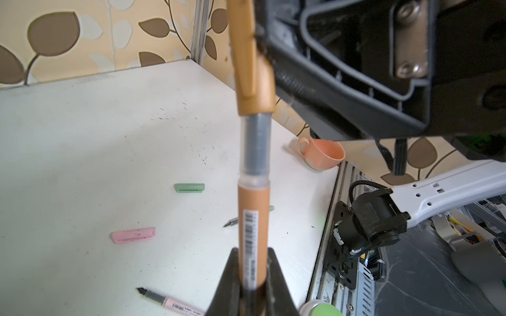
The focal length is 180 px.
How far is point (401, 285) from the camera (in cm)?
40.2
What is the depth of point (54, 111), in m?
0.371
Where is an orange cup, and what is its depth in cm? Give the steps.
Location: (322, 154)
Opposite edges: (299, 151), (344, 158)
Apparent span = √((344 - 299)² + (158 - 151)²) = 46 px
True span ≈ 13.2 cm
Depth = focal length · true span / apparent span = 180 · 13.2 / 46 = 51.7 cm
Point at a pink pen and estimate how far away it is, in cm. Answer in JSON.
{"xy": [169, 303], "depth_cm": 24.7}
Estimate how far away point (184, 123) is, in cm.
48.1
